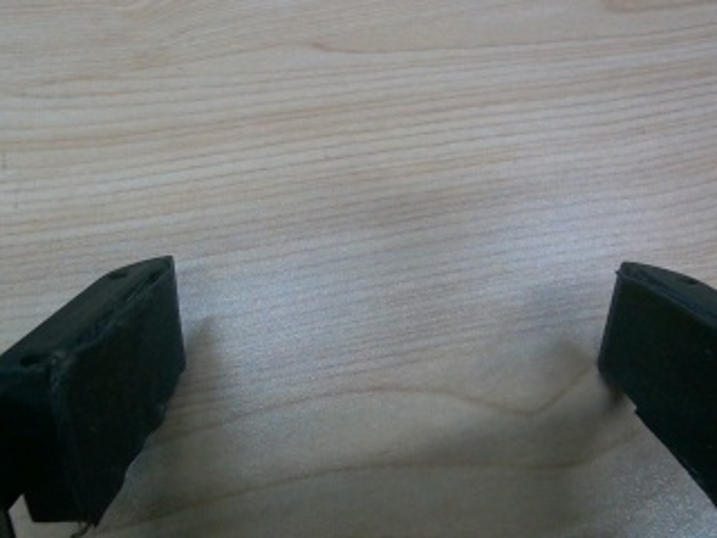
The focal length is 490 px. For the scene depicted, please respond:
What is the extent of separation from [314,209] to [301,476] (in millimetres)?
49

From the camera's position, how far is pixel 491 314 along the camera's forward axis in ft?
0.298

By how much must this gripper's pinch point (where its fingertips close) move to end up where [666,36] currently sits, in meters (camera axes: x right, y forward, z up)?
(0.072, 0.011, 0.067)

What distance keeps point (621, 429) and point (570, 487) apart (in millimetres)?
14

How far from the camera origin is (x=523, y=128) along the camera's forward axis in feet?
0.356

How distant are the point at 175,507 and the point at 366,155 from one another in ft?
0.243

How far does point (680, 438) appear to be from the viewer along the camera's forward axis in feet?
0.262

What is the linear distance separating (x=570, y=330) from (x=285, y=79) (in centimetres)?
8.1

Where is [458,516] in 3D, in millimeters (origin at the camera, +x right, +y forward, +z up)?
(16, 77, -39)

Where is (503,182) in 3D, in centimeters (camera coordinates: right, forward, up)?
(3.0, 10.2, 1.8)

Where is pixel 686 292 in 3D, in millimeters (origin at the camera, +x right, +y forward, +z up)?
(54, 81, -4)

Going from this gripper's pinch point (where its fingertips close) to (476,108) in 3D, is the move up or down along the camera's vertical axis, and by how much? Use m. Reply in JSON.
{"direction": "up", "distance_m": 0.044}

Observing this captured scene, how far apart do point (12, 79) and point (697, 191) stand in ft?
0.494

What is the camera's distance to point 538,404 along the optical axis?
8.4cm

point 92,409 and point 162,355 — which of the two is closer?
point 92,409

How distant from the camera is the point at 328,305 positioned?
0.292ft

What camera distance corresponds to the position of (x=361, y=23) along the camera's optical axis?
0.394ft

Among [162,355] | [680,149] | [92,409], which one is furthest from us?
[680,149]

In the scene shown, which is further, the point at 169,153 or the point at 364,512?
the point at 169,153

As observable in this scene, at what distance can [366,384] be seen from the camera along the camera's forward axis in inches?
3.30

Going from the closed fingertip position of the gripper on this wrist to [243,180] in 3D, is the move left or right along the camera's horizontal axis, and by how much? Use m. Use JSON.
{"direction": "left", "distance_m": 0.030}

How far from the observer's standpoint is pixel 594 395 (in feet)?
0.279

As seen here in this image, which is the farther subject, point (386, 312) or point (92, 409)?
point (386, 312)

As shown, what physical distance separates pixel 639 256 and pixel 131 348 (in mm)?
96

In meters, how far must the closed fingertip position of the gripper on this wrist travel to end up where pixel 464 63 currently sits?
0.059

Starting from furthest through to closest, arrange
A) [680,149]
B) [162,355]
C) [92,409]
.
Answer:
[680,149]
[162,355]
[92,409]

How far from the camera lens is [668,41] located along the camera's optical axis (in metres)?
0.124
